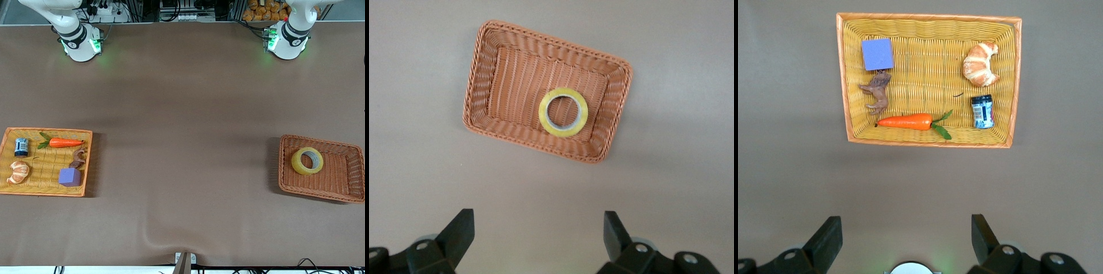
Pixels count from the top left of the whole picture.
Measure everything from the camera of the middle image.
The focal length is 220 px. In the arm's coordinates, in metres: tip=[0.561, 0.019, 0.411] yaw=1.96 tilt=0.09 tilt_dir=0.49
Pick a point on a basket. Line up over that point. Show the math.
Basket: at (477, 85)
Where the gripper would land: (547, 135)
Offset right in the image ≈ -0.155 m
Offset up in the image ≈ 0.124 m
Image right, in the arm's axes = (cos(yaw), sin(yaw)) = (cos(1.96), sin(1.96)) = (-0.379, 0.925)
Image up, in the arm's axes = (-sin(yaw), cos(yaw)) = (-0.925, -0.379)
Move = offset right × image right + offset up × image up = -0.155 × (-0.379, 0.925) + 0.124 × (-0.925, -0.379) = (-0.056, -0.190) m
Target = tip + move = (0.561, 0.019) + (-0.056, -0.190) = (0.505, -0.171) m
Distance to move = √((-0.056)² + (-0.190)²) = 0.198 m
Lined up already (within 0.02 m)? 0.198 ≥ 0.02, so no
